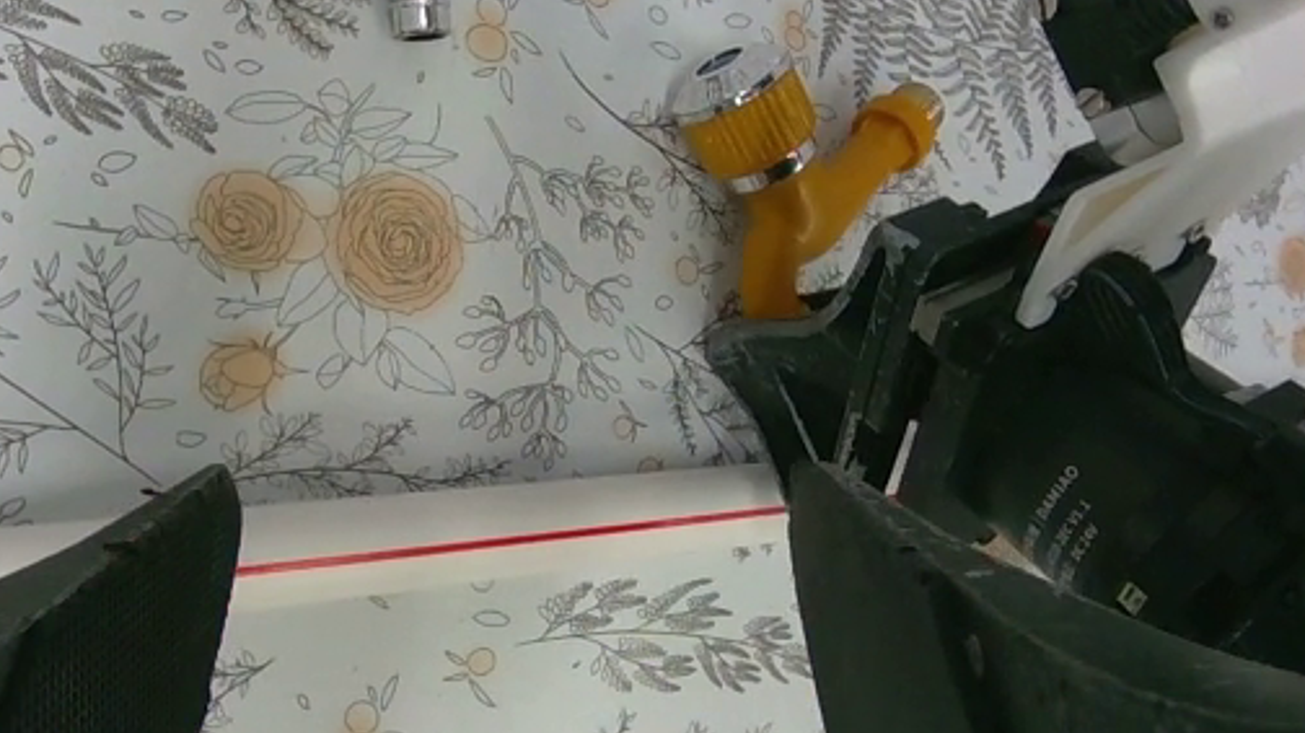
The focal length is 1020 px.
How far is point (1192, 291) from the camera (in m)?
0.228
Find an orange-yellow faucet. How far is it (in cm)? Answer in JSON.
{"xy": [741, 112], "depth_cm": 29.3}
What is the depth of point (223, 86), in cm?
25.9
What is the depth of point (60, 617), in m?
0.092
